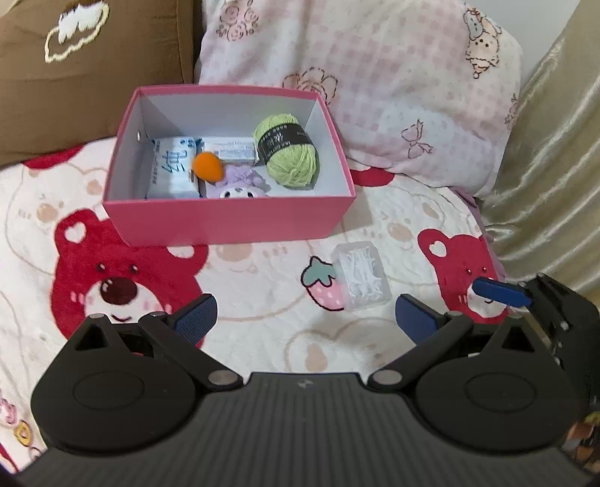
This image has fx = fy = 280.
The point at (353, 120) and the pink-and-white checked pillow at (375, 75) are 8.9 cm apart.
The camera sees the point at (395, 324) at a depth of 36.1 cm.
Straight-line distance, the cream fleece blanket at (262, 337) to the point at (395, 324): 18.3 cm.
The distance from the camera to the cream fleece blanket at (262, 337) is 31.4 cm.
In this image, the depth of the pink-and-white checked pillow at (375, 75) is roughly 40.3 cm.
